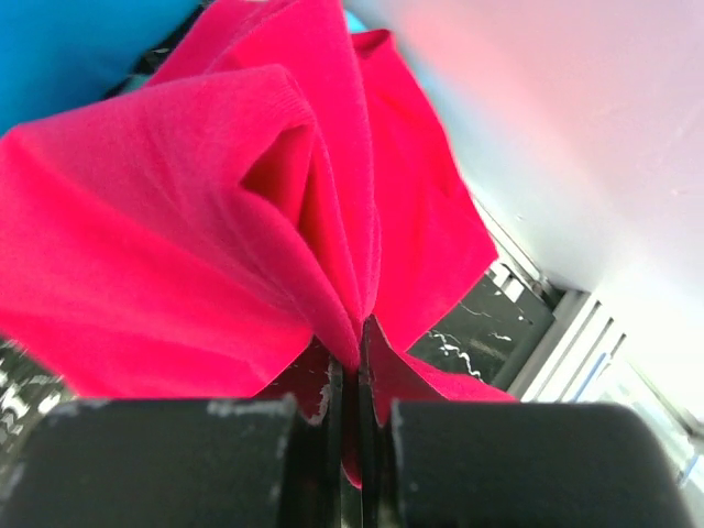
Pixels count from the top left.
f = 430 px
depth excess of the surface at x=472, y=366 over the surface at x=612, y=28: 20 cm.
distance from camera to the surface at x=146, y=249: 16 cm.
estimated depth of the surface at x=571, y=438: 3 cm.
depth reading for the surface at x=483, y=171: 37 cm.
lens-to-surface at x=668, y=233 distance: 29 cm.
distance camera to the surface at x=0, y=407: 26 cm.
